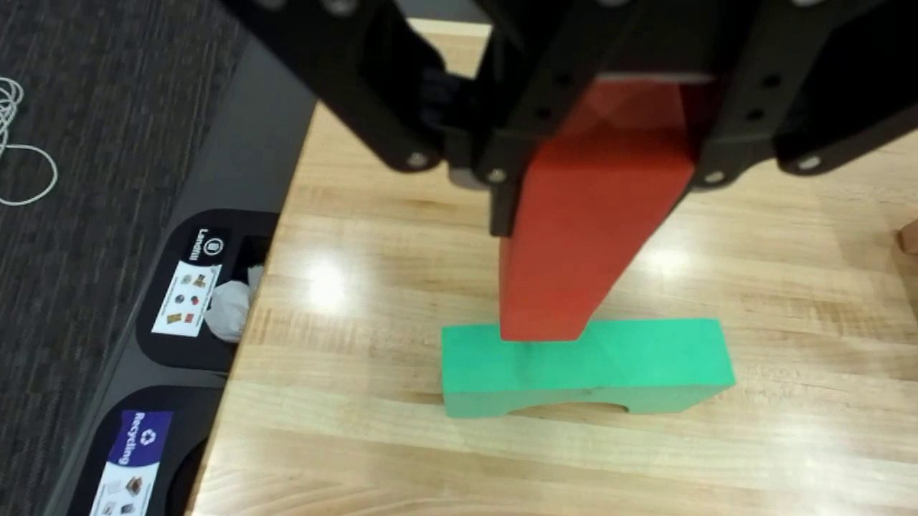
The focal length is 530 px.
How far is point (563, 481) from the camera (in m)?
0.27
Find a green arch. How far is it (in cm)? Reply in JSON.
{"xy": [617, 355], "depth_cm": 24.2}
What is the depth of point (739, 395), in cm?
29.2
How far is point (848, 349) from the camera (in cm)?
30.5
